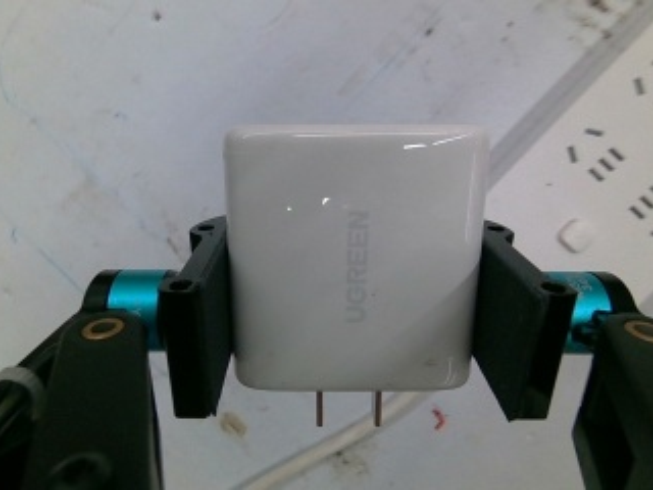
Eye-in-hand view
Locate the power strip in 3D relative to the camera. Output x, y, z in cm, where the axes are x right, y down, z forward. [14.3, -2.3, 20.2]
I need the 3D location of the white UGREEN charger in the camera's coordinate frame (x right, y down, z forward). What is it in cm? [1.0, -0.9, 8.5]
